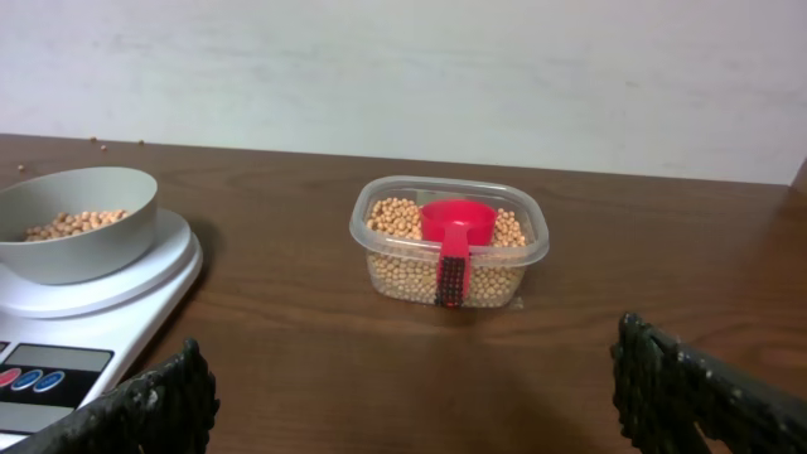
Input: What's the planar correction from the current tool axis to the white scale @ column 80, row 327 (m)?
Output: Left 0.225 meters, down 0.112 meters
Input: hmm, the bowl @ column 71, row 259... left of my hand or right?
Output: Left
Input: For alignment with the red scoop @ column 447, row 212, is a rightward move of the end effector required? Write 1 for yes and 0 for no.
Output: 1
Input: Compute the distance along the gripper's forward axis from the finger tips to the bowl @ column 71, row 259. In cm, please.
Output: 16.9 centimeters
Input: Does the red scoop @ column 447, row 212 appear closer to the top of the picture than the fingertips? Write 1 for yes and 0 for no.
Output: 1
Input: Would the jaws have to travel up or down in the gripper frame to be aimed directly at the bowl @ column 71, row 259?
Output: Down
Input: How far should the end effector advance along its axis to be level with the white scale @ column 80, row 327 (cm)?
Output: 15.5 centimeters
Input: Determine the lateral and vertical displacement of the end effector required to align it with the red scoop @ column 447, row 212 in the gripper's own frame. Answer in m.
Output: Right 0.040 meters, down 0.070 meters
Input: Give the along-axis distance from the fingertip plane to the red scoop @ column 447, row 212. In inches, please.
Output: 10.4 inches
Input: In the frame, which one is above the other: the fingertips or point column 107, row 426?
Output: The fingertips
